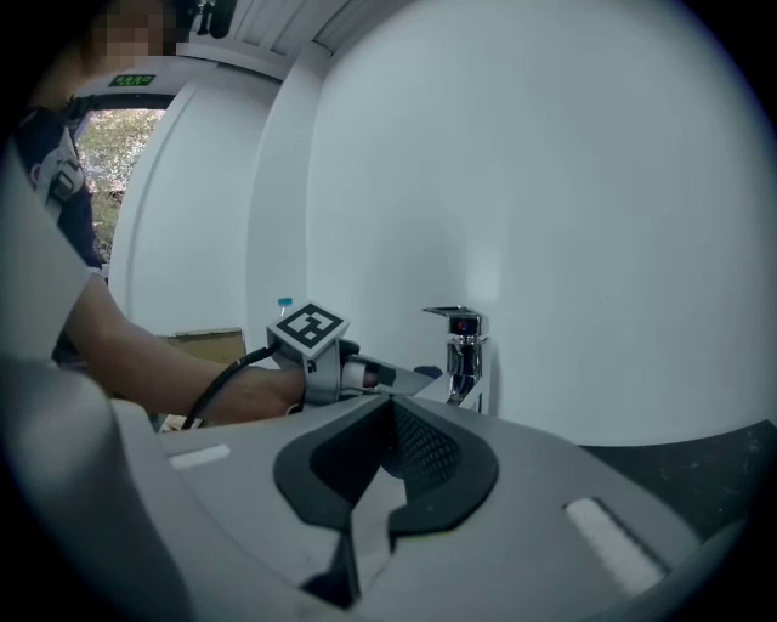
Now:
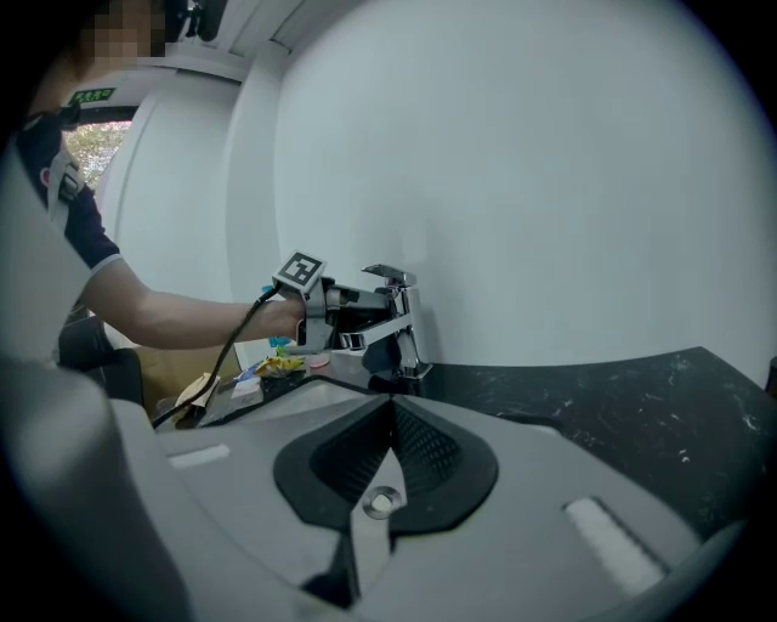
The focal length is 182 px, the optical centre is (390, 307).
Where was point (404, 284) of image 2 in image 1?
[476, 332]
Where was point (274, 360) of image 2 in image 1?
hidden
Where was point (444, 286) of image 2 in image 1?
[517, 335]
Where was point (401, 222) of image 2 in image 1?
[464, 242]
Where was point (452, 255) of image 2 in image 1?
[533, 295]
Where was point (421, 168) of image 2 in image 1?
[496, 174]
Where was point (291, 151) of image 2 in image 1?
[329, 149]
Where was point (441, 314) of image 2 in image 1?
[506, 370]
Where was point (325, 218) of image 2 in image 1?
[362, 225]
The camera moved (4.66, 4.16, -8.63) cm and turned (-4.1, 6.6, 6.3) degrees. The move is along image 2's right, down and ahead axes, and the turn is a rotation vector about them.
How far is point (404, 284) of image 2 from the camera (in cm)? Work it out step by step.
In image 1: (476, 332)
Lens distortion: small
With the camera's turn undone = (476, 332) rotated by (4.1, -6.6, -6.3) degrees = (453, 310)
Disparity in x = 453 - 404 = 49 px
Pixels from centre = 453 - 390 = 63 px
Depth = (focal length × move right - pixels from centre × move ahead) / disparity = (182 × 4.66 - 63 × (-8.63)) / 49 = (848.12 - (-543.69)) / 49 = 1391.81 / 49 = 28.4 cm
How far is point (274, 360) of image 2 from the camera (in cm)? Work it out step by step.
In image 1: hidden, so can't triangulate
Depth by eye ≈ 35.9 cm
